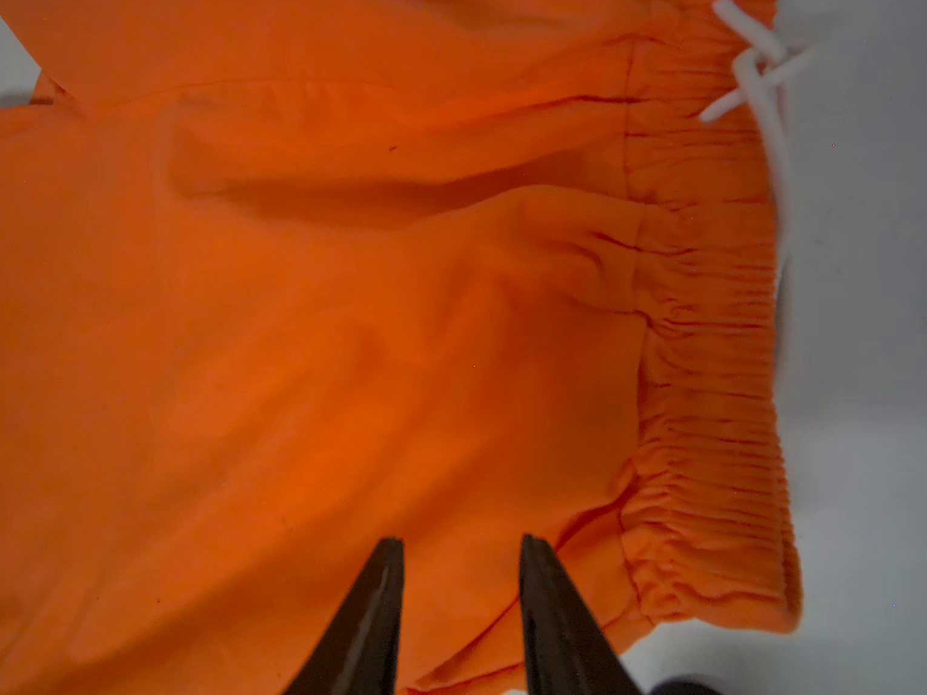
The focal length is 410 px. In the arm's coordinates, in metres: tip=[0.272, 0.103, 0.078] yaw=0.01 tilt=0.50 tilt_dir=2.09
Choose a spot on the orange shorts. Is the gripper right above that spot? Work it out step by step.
Orange shorts: pixel (343, 274)
Going straight down, the gripper lands at: (498, 462)
Offset right in the picture ≈ -0.063 m
Offset up in the picture ≈ 0.069 m
Picture right, in the arm's axes = (cos(yaw), sin(yaw)) = (cos(0.01), sin(0.01)) = (1.000, 0.010)
Picture up, in the arm's axes = (-sin(yaw), cos(yaw)) = (-0.010, 1.000)
Move = offset right × picture right + offset up × picture up = -0.063 × (1.000, 0.010) + 0.069 × (-0.010, 1.000) = (-0.064, 0.068) m
New position = tip + move = (0.272, 0.103) + (-0.064, 0.068) = (0.208, 0.171) m
Length of the move = √((-0.064)² + 0.068²) = 0.093 m
Lined up (within 0.02 m)? 0.093 ≥ 0.02, so no
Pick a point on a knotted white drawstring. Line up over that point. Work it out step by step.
Knotted white drawstring: pixel (760, 87)
Going straight down, the gripper lands at: (498, 462)
Offset right in the picture ≈ 0.084 m
Offset up in the picture ≈ 0.123 m
Picture right, in the arm's axes = (cos(yaw), sin(yaw)) = (cos(0.01), sin(0.01)) = (1.000, 0.010)
Picture up, in the arm's axes = (-sin(yaw), cos(yaw)) = (-0.010, 1.000)
Move = offset right × picture right + offset up × picture up = 0.084 × (1.000, 0.010) + 0.123 × (-0.010, 1.000) = (0.083, 0.124) m
New position = tip + move = (0.272, 0.103) + (0.083, 0.124) = (0.355, 0.227) m
Length of the move = √(0.083² + 0.124²) = 0.149 m
Lined up before moving (within 0.02 m)? 0.149 ≥ 0.02, so no
